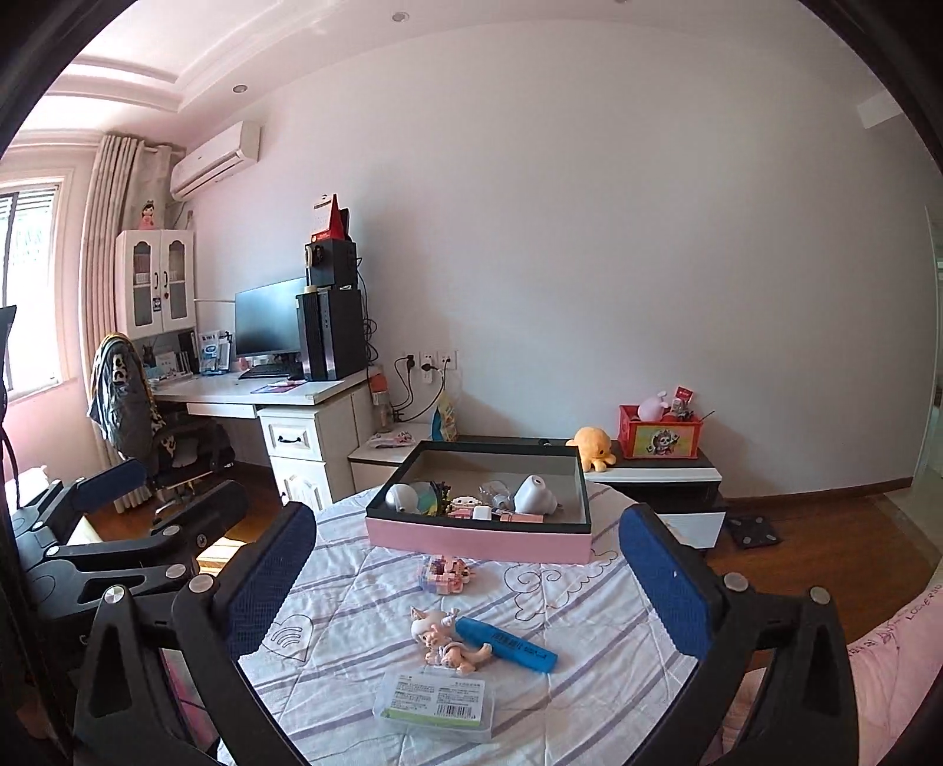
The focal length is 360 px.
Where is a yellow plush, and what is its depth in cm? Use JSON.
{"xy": [593, 445], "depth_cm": 127.2}
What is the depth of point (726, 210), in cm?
114.4
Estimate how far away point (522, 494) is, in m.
0.481
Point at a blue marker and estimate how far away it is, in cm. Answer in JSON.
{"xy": [510, 643], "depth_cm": 27.8}
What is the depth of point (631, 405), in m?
1.475
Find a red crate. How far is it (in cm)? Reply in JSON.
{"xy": [660, 433], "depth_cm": 127.6}
